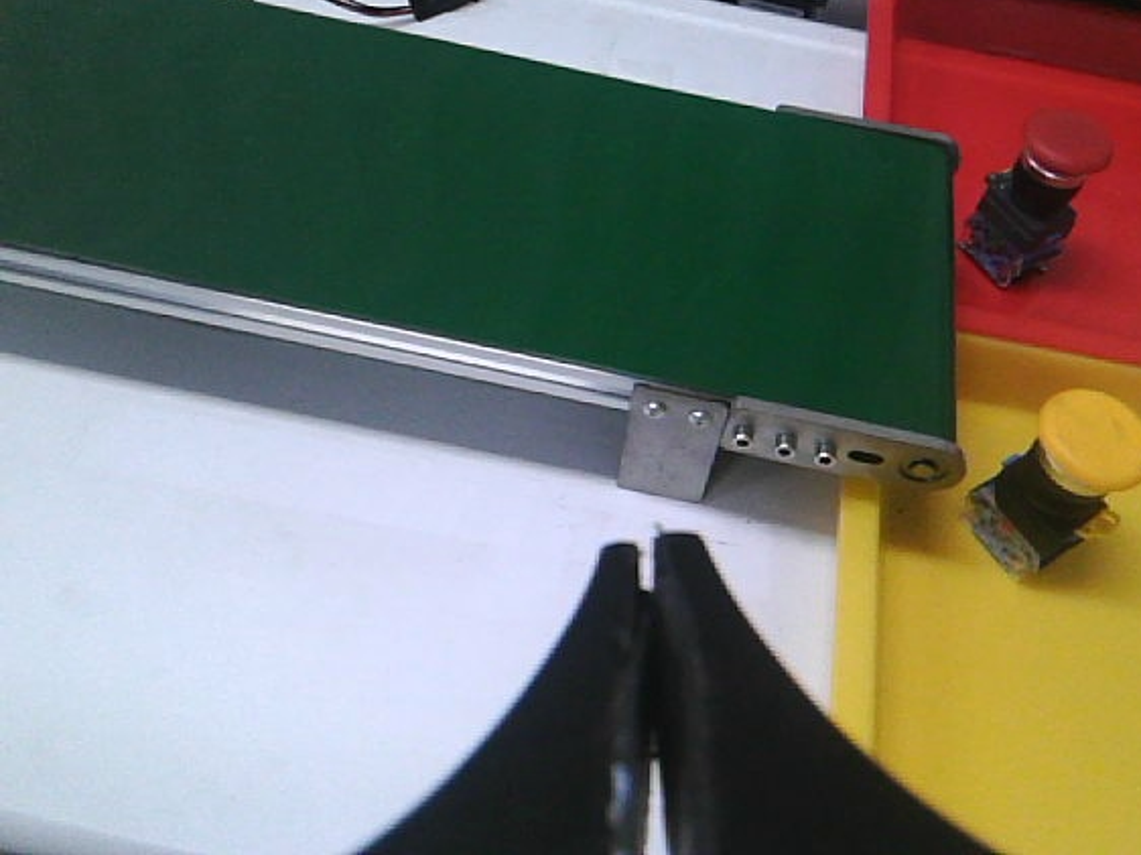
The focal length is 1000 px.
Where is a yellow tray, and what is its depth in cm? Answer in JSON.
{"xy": [1103, 703], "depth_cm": 35.5}
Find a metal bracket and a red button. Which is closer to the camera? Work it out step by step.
Metal bracket: at (675, 427), depth ≈ 34.8 cm
Red button: at (1066, 143), depth ≈ 41.5 cm
Compare the depths: 34.8 < 41.5
Closer: metal bracket
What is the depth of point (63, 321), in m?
0.409
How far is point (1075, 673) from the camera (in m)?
0.361
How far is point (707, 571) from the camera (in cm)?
10.1
